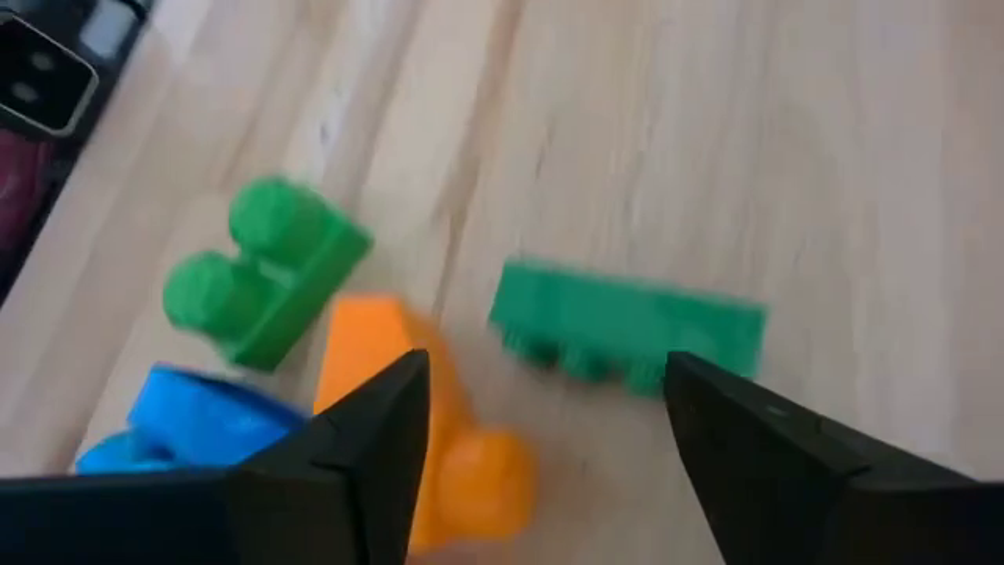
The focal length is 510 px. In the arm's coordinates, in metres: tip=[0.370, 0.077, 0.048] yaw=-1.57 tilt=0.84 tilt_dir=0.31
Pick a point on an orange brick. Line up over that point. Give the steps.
Orange brick: pixel (483, 482)
Spot straight below the gripper: (586, 408)
Offset right in the image: about -0.020 m
Offset up in the image: about -0.021 m
Image right, in the arm's axes = (cos(yaw), sin(yaw)) = (cos(-1.57), sin(-1.57)) = (0.001, -1.000)
Image up, in the arm's axes = (-sin(yaw), cos(yaw)) = (1.000, 0.001)
Move = offset right * image right + offset up * image up = -0.020 * (0.001, -1.000) + (-0.021) * (1.000, 0.001) = (-0.021, 0.020) m
Goal = tip + move = (0.370, 0.077) + (-0.021, 0.020) = (0.349, 0.097) m
Distance to move = sqrt((-0.021)^2 + 0.020^2) = 0.029 m
Lined up before moving (within 0.02 m)? 0.029 >= 0.02, so no
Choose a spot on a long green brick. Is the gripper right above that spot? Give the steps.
Long green brick: pixel (628, 328)
Spot straight below the gripper: (586, 408)
Offset right in the image: about 0.015 m
Offset up in the image: about 0.014 m
Image right, in the arm's axes = (cos(yaw), sin(yaw)) = (cos(-1.57), sin(-1.57)) = (0.001, -1.000)
Image up, in the arm's axes = (-sin(yaw), cos(yaw)) = (1.000, 0.001)
Move = offset right * image right + offset up * image up = 0.015 * (0.001, -1.000) + 0.014 * (1.000, 0.001) = (0.014, -0.015) m
Goal = tip + move = (0.370, 0.077) + (0.014, -0.015) = (0.384, 0.062) m
Distance to move = sqrt(0.014^2 + (-0.015)^2) = 0.021 m
Lined up (within 0.02 m)? 0.021 >= 0.02, so no
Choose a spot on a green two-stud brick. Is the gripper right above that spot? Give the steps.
Green two-stud brick: pixel (269, 283)
Spot straight below the gripper: (586, 408)
Offset right in the image: about -0.100 m
Offset up in the image: about 0.043 m
Image right, in the arm's axes = (cos(yaw), sin(yaw)) = (cos(-1.57), sin(-1.57)) = (0.001, -1.000)
Image up, in the arm's axes = (-sin(yaw), cos(yaw)) = (1.000, 0.001)
Move = offset right * image right + offset up * image up = -0.100 * (0.001, -1.000) + 0.043 * (1.000, 0.001) = (0.043, 0.100) m
Goal = tip + move = (0.370, 0.077) + (0.043, 0.100) = (0.413, 0.177) m
Distance to move = sqrt(0.043^2 + 0.100^2) = 0.109 m
Lined up (within 0.02 m)? 0.109 >= 0.02, so no
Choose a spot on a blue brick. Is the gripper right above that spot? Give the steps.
Blue brick: pixel (190, 422)
Spot straight below the gripper: (586, 408)
Offset right in the image: about -0.107 m
Offset up in the image: about -0.005 m
Image right, in the arm's axes = (cos(yaw), sin(yaw)) = (cos(-1.57), sin(-1.57)) = (0.001, -1.000)
Image up, in the arm's axes = (-sin(yaw), cos(yaw)) = (1.000, 0.001)
Move = offset right * image right + offset up * image up = -0.107 * (0.001, -1.000) + (-0.005) * (1.000, 0.001) = (-0.005, 0.107) m
Goal = tip + move = (0.370, 0.077) + (-0.005, 0.107) = (0.365, 0.184) m
Distance to move = sqrt((-0.005)^2 + 0.107^2) = 0.107 m
Lined up (within 0.02 m)? 0.107 >= 0.02, so no
